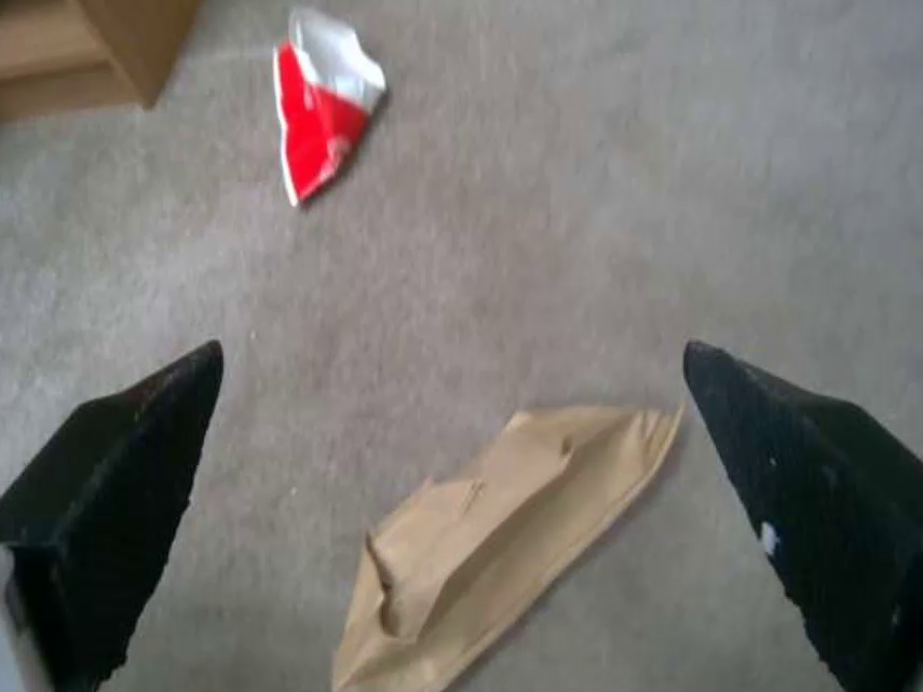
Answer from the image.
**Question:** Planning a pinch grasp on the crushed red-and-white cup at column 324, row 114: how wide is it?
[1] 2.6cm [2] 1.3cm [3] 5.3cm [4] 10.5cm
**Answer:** [4]

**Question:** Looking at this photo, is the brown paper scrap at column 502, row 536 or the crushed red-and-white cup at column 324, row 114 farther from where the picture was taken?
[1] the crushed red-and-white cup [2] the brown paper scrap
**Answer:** [1]

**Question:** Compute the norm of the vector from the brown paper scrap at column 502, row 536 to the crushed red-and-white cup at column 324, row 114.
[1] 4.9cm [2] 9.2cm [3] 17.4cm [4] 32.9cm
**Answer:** [4]

